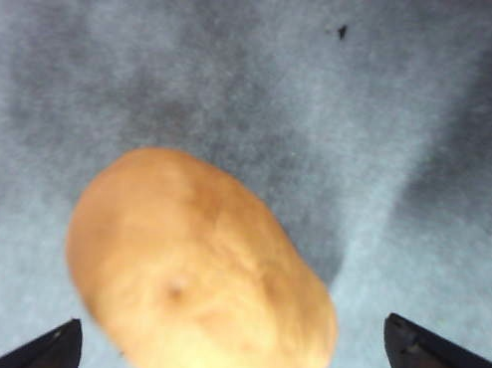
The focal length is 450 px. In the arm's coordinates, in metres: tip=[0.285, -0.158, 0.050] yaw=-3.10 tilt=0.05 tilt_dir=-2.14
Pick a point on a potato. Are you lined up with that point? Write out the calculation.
Potato: pixel (198, 282)
Spot straight below the gripper: (235, 330)
Gap right in the picture ≈ -0.009 m
Gap up in the picture ≈ 0.021 m
Picture right, in the arm's axes = (cos(yaw), sin(yaw)) = (cos(-3.10), sin(-3.10)) = (-0.999, -0.042)
Picture up, in the arm's axes = (-sin(yaw), cos(yaw)) = (0.042, -0.999)
Move = gap right * picture right + gap up * picture up = -0.009 * (-0.999, -0.042) + 0.021 * (0.042, -0.999) = (0.010, -0.021) m
Goal = tip + move = (0.285, -0.158) + (0.010, -0.021) = (0.295, -0.179) m
Distance to move = sqrt(0.010^2 + (-0.021)^2) = 0.023 m
Lined up (within 0.02 m)? 0.023 >= 0.02, so no
